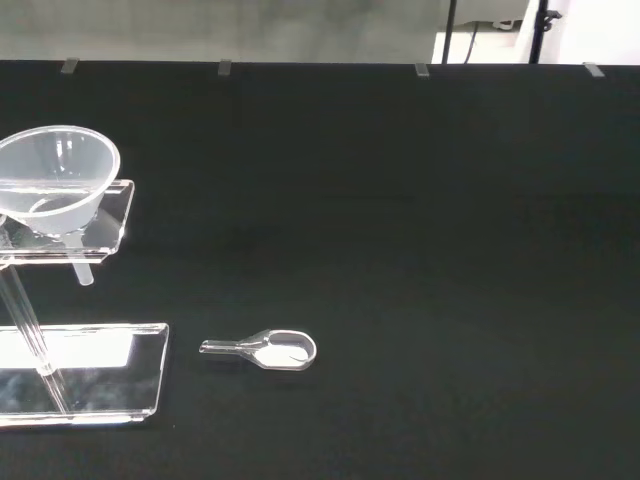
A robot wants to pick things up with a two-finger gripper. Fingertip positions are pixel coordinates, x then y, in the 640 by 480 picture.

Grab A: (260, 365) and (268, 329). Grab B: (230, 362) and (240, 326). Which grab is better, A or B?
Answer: A

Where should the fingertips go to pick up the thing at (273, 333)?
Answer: [[275, 373], [290, 320]]

